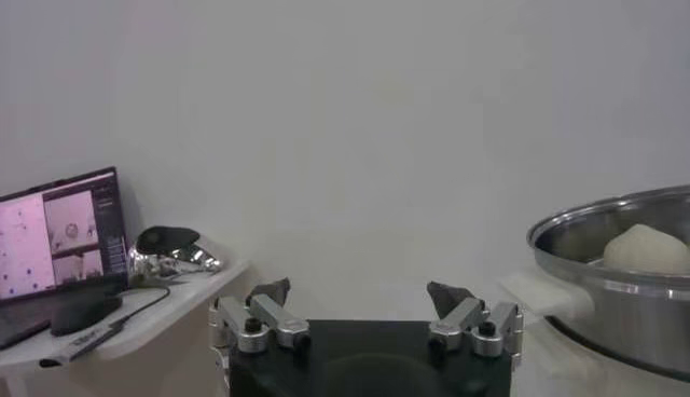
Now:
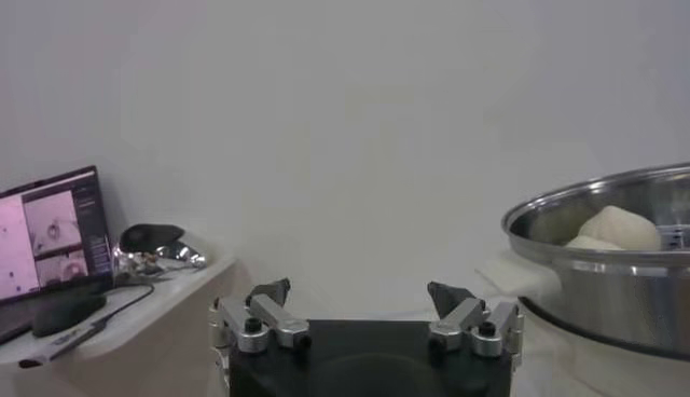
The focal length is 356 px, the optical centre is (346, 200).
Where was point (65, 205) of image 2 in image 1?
[84, 205]
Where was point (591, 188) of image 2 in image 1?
[619, 205]
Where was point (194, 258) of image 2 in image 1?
[209, 262]
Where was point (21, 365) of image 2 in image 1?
[40, 364]
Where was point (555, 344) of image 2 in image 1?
[584, 366]
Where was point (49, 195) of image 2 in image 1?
[69, 195]
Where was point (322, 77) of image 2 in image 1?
[343, 85]
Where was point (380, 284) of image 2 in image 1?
[394, 294]
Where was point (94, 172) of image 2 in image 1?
[113, 172]
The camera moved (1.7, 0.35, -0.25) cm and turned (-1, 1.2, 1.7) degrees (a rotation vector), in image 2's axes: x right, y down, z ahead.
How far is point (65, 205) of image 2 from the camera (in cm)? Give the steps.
In image 1: (84, 205)
Lens distortion: small
Without the rotation = (84, 205) rotated by (1, -1.2, -1.7) degrees = (73, 207)
Parallax in x = 73 - 65 = 8 px, too small to triangulate
Depth ~ 70.2 cm
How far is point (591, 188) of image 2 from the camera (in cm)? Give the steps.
In image 1: (619, 205)
Lens distortion: small
Without the rotation = (619, 205) rotated by (1, -1.2, -1.7) degrees = (607, 191)
Parallax in x = 607 - 591 = 16 px
Pixels from centre = 607 - 346 = 261 px
Depth = (focal length * move right - pixels from centre * move ahead) / parallax = (356 * 1.7 - 261 * (-0.25)) / 16 = (605.2 - (-65.25)) / 16 = 670.45 / 16 = 41.9 cm
